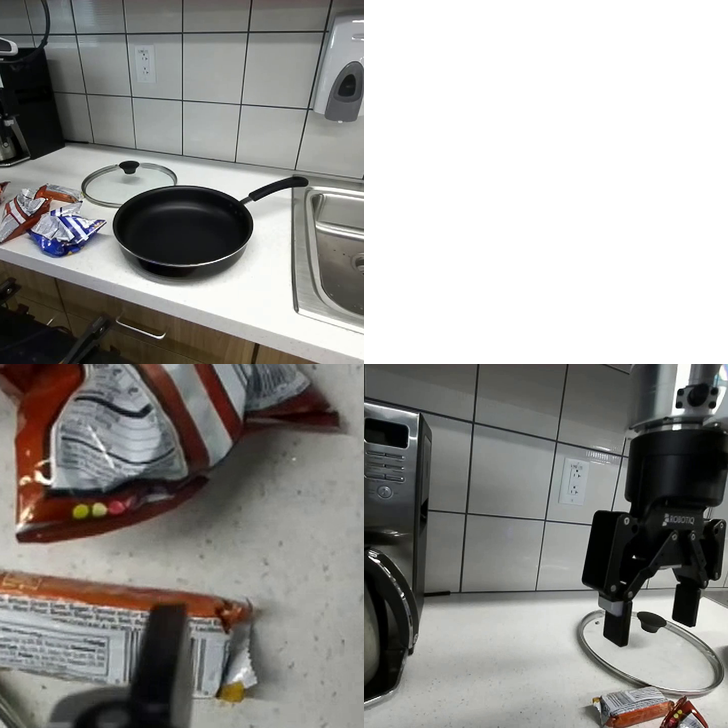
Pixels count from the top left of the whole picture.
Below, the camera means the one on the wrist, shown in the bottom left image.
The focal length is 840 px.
> When you look at this photo, can you tell me which of the two, point column 91, row 475 or the slim bar at column 62, row 641, is positioned farther away from the camera that took it?
The slim bar at column 62, row 641
> Compute the depth of point column 170, row 395 in camera coordinates.
About 0.284m
> Check the photo: how much farther is point column 79, row 688 than point column 155, row 488?
About 0.072m
> What's the distance to point column 294, row 434 from the camera position?
About 0.333m
> Say the depth of point column 322, row 453.
About 0.334m
> Guess how far point column 56, row 492 is from the lens.
About 0.290m
